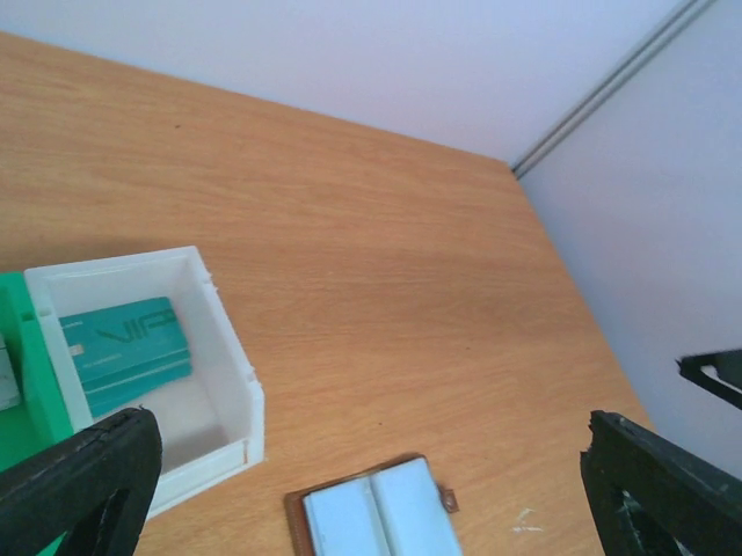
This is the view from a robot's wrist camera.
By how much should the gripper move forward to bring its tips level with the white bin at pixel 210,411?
0.23 m
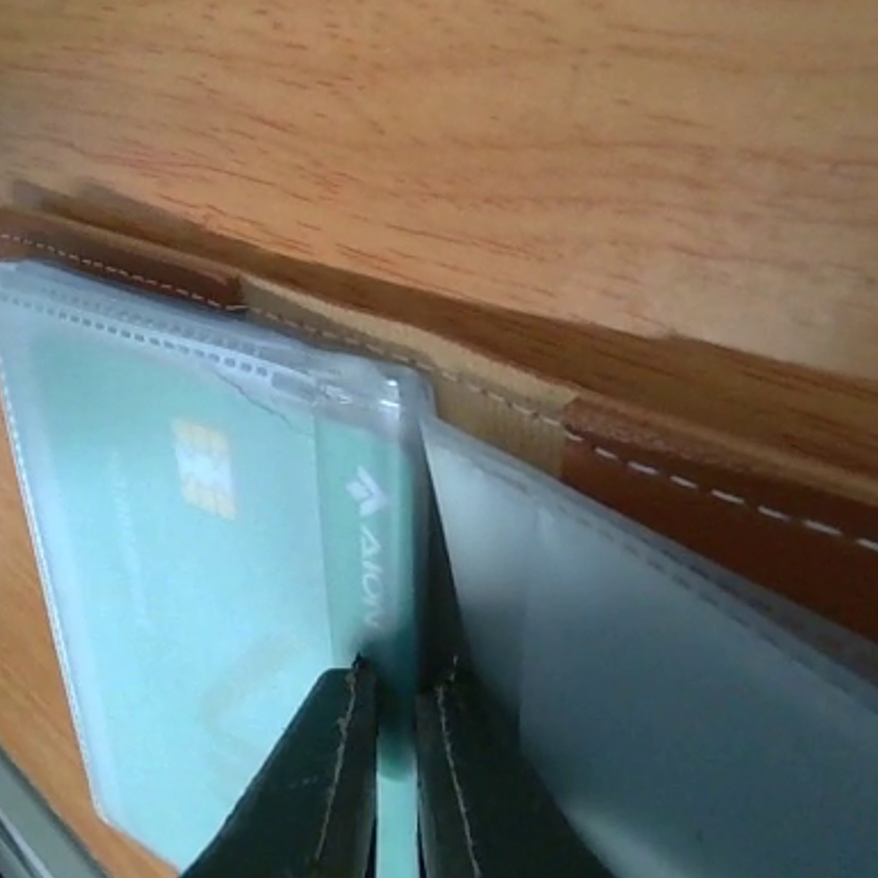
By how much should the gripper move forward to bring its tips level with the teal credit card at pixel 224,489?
0.01 m
